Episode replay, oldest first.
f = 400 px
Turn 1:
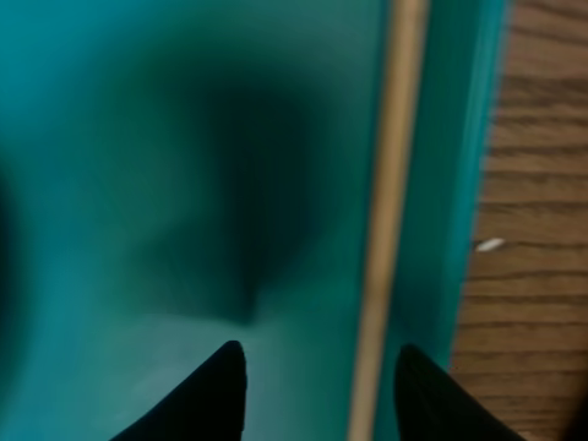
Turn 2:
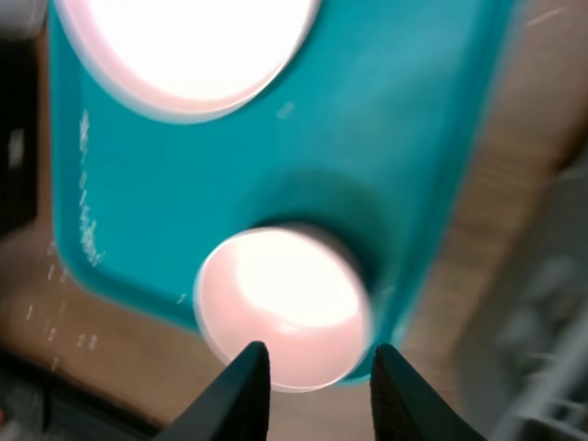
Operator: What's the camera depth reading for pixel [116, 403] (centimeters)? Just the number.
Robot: 43.7
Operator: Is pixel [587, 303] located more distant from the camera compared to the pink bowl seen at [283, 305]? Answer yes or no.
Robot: no
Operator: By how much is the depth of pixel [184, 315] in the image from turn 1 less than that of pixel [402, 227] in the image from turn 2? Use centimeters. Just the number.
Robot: 16.4
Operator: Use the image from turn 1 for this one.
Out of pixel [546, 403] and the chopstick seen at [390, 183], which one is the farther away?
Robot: pixel [546, 403]
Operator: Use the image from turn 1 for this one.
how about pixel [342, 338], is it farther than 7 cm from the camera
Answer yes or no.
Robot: yes
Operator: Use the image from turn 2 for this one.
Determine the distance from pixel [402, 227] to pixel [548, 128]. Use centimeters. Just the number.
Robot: 10.7
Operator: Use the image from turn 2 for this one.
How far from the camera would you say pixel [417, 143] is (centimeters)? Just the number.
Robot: 25.3
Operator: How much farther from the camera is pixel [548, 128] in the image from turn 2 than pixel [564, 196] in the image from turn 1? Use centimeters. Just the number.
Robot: 11.9
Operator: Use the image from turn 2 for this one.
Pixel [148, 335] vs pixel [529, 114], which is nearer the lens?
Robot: pixel [529, 114]
